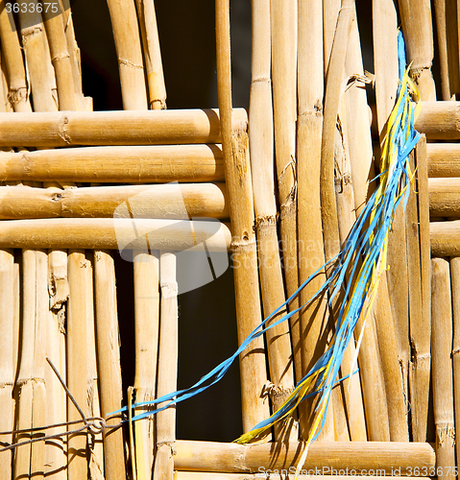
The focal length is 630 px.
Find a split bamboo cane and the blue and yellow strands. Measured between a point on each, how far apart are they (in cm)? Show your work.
Split bamboo cane: pixel (313, 460), depth ≈ 43.2 cm
Blue and yellow strands: pixel (342, 275), depth ≈ 42.8 cm
Gap in the image plane ≈ 12.9 cm
Depth gap = 43.2 − 42.8 = 0.4 cm
Total distance = √(gap in the image plane² + depth gap²) = √(12.9² + 0.4²) = 12.9 cm
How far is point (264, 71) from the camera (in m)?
0.450
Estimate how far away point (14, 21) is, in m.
0.473
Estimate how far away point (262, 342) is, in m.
0.444
